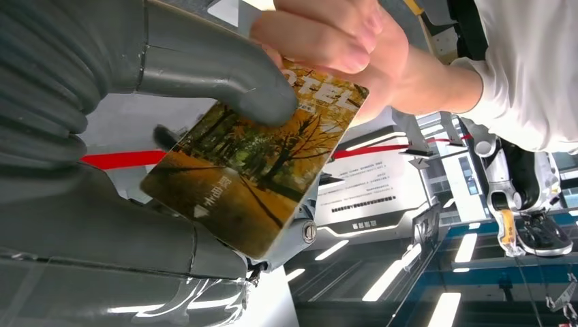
Assess if point [238, 17] is at a larger distance from the camera than point [138, 163]. Yes or no? Answer: yes
Distance between point [488, 139] and point [238, 17] please
Give it in m. Answer: roughly 1.41 m
How far is point [555, 243] from me, looking through this camera? Give it in m. Answer: Somewhere near 1.52 m.
camera to point [488, 139] distance pls
Give it in m. Answer: 1.47 m.
Tell me how far into the scene point [524, 156] sits, measured from the camera. Give it in m. Answer: Point [524, 156] sits about 1.47 m away.
